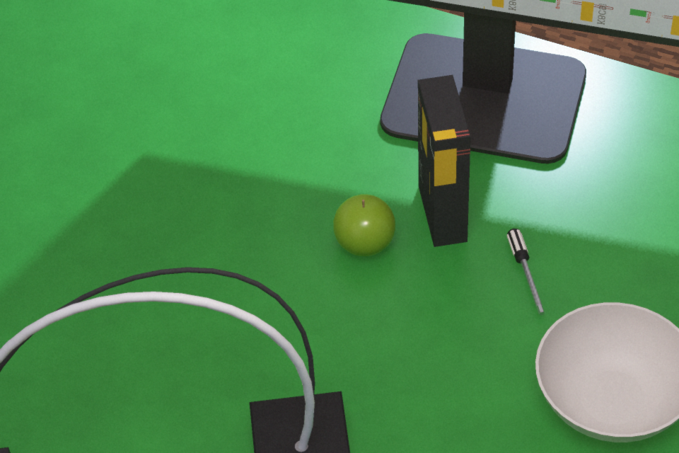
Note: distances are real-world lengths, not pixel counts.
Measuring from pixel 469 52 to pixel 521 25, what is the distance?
3.445 ft

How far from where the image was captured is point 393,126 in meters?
1.952

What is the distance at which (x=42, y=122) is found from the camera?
199.2 centimetres

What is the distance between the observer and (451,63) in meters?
2.014

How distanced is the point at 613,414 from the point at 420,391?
0.196 m

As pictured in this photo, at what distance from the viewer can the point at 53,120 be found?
199.3 centimetres

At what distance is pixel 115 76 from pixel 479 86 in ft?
1.436

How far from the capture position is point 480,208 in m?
1.882

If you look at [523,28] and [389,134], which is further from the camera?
[523,28]

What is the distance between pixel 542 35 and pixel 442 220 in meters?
1.205

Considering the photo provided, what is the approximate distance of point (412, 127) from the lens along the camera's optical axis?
1.950 m

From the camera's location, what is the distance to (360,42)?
2.056 metres

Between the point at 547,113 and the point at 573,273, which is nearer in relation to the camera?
the point at 573,273

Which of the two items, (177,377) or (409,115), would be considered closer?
(177,377)

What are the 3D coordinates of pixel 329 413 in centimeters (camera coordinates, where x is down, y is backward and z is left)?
(18.4, -166.5, 0.9)

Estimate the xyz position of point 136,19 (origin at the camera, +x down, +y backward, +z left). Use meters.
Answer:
(-0.257, -2.098, 0.252)

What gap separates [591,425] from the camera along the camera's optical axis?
66.49 inches
